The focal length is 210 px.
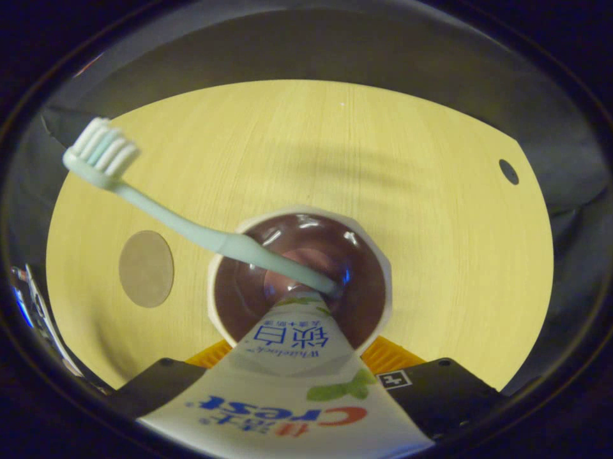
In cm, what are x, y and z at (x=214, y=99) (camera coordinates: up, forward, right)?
(23.9, 25.0, -14.1)

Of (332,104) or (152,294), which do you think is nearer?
(152,294)

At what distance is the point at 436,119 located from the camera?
0.23 meters

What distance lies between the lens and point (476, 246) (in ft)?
0.59

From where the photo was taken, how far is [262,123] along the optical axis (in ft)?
0.74

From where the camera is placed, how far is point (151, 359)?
14.0 cm

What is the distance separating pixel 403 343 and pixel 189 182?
288 millimetres

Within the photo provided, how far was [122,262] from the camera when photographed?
17.4 cm

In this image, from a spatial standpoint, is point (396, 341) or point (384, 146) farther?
point (384, 146)

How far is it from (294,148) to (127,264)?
0.799 feet

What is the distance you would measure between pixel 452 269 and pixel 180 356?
296 mm

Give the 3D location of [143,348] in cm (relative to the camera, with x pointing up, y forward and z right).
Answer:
(-14.7, 14.4, -18.8)

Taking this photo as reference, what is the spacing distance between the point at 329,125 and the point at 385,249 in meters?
0.17

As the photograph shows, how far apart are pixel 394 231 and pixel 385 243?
16 millimetres

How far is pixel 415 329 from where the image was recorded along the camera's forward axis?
15.6 centimetres

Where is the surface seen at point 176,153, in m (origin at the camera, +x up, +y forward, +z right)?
(0.115, 0.217, -0.164)

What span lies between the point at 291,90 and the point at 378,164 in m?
0.19

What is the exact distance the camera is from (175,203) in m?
0.20

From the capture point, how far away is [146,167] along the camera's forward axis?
213mm

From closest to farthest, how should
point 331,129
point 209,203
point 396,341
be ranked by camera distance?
point 396,341, point 209,203, point 331,129

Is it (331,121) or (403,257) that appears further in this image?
(331,121)

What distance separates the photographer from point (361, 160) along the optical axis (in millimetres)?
209

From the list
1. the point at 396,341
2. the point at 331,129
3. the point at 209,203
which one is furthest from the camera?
the point at 331,129
